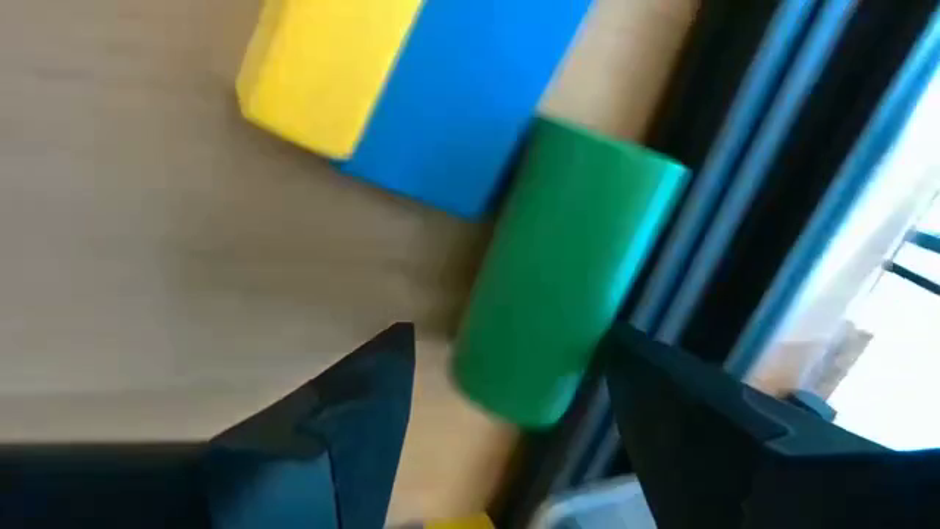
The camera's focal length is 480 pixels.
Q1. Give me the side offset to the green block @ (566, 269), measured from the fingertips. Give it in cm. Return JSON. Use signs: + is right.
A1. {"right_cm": 0.9}

